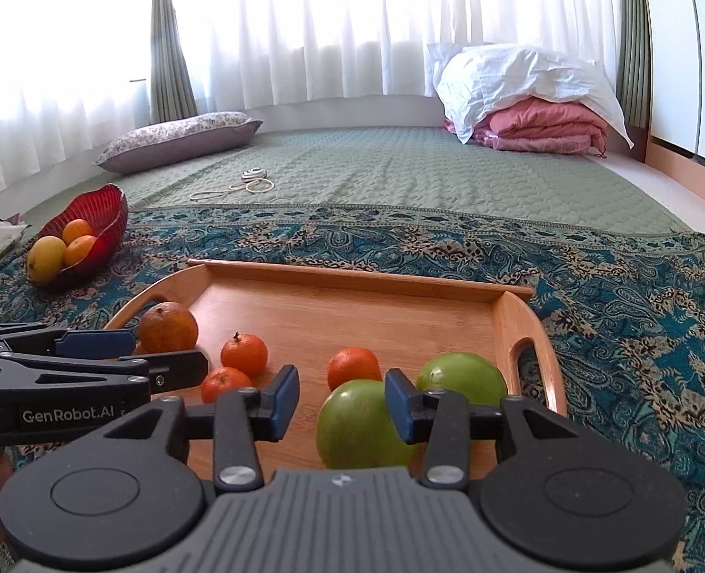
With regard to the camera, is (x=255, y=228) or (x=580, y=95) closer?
(x=255, y=228)

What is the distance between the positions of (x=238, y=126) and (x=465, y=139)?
82.8 centimetres

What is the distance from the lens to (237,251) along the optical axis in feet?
1.472

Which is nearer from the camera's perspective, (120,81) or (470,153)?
(470,153)

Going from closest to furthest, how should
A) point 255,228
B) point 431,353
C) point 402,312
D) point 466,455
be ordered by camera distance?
1. point 466,455
2. point 431,353
3. point 402,312
4. point 255,228

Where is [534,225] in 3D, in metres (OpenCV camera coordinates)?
(0.290, -0.097, 0.508)

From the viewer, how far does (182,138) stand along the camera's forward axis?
44.74 inches

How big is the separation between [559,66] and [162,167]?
60.23 inches

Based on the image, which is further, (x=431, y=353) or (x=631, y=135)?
(x=631, y=135)

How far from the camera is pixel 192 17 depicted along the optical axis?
4.104 ft

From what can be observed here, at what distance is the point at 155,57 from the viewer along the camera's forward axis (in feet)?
4.039

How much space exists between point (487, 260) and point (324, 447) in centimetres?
31.8

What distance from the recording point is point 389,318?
1.035 ft

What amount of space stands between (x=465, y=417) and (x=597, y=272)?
411 millimetres

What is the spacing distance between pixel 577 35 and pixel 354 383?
5.762ft

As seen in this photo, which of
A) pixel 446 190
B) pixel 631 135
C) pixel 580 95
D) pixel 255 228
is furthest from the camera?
pixel 631 135

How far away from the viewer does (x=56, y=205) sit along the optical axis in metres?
0.845

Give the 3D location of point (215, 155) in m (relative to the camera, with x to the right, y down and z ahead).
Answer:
(-0.504, -0.485, 1.186)

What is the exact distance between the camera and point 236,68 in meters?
1.423

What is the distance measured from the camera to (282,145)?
1.214 meters

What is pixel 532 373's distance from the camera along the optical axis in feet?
0.831

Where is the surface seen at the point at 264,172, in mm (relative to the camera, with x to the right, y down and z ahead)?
(-209, -272, 804)
